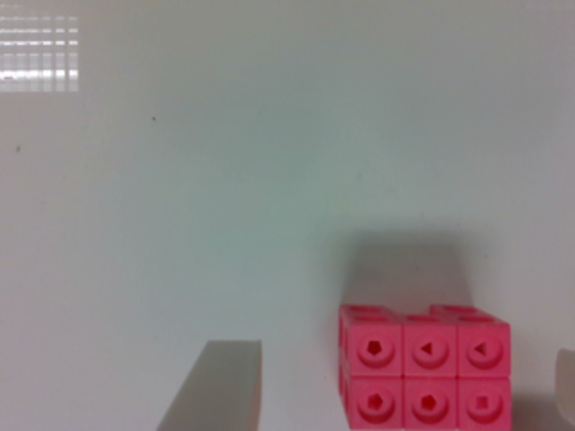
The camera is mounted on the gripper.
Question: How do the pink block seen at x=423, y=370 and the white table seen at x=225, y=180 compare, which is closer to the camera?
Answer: The pink block

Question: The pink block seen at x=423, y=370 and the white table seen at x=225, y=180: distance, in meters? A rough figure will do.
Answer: Roughly 0.11 m

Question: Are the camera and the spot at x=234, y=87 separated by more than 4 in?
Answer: Yes

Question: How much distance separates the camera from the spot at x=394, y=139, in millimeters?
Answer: Roughly 238 mm

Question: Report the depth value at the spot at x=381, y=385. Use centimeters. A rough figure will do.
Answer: Roughly 19 cm

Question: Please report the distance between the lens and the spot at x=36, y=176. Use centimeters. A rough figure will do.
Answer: Roughly 24 cm

